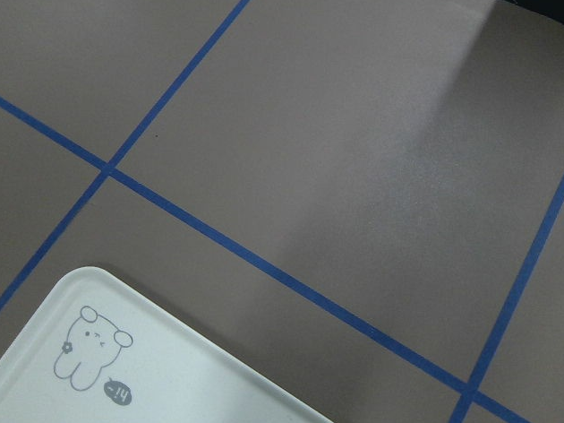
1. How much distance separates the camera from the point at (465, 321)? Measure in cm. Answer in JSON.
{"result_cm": 37.1}
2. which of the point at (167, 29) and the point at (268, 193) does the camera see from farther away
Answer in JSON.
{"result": "point at (167, 29)"}
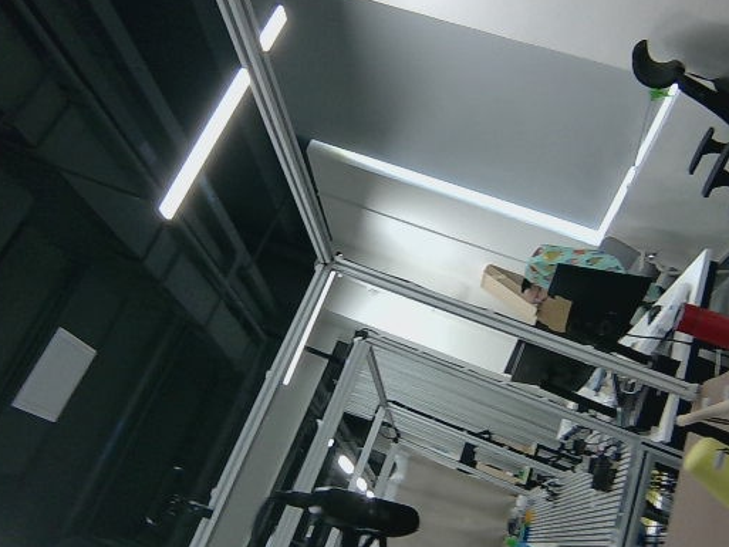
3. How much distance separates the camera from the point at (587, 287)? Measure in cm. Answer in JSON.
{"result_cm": 221.3}
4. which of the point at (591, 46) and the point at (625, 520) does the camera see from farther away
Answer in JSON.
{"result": "point at (591, 46)"}
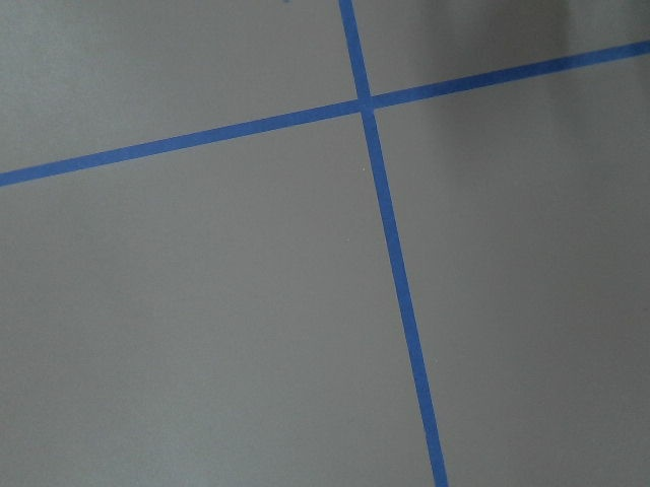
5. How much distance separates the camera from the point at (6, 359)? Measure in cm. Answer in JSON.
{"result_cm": 37.4}
